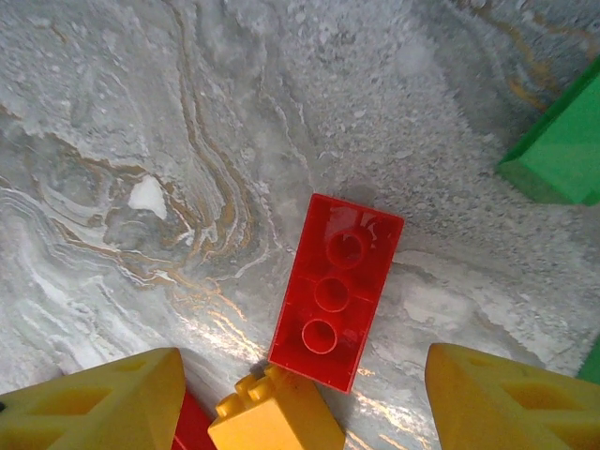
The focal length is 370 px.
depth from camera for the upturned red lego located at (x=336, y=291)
5 in.

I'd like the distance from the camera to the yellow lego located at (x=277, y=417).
5 in.

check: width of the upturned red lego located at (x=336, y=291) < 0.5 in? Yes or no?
No.

